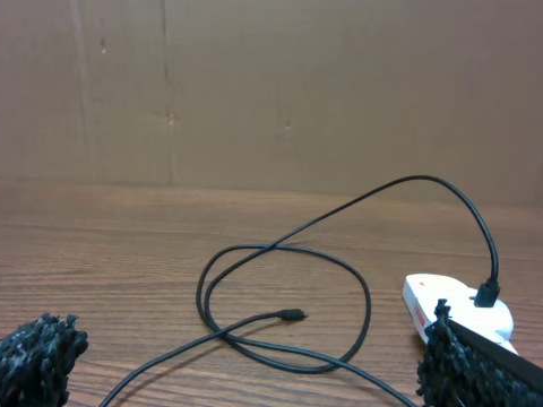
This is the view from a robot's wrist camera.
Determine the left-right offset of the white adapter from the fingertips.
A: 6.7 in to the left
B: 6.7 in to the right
B
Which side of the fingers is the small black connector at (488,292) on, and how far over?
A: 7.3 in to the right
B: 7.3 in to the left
A
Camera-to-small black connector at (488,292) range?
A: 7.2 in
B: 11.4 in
B
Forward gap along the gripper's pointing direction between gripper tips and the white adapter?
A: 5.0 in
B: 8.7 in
B
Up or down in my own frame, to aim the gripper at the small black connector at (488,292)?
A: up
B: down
B
